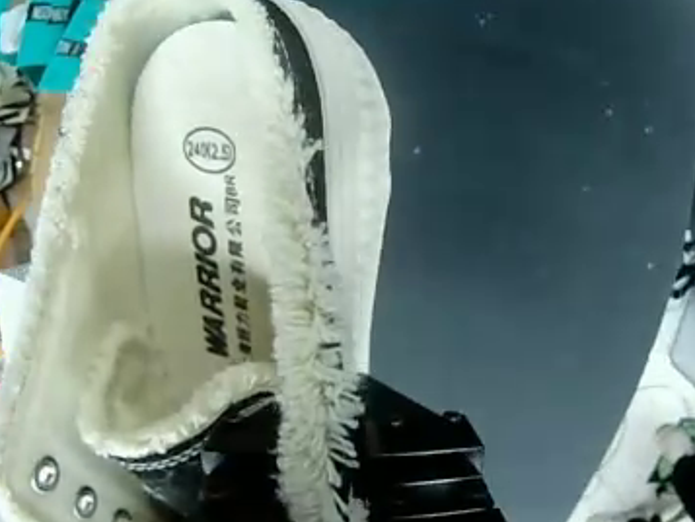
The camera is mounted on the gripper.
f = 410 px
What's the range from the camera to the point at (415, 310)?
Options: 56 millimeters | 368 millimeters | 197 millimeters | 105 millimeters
368 millimeters
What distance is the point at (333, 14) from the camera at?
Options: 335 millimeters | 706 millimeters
335 millimeters
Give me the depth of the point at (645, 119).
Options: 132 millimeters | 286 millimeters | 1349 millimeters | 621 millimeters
286 millimeters
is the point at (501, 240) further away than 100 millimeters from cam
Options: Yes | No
Yes
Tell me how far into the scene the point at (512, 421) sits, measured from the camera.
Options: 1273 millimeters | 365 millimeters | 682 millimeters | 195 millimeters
365 millimeters
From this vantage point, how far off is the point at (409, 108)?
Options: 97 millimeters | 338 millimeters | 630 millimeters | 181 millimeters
338 millimeters
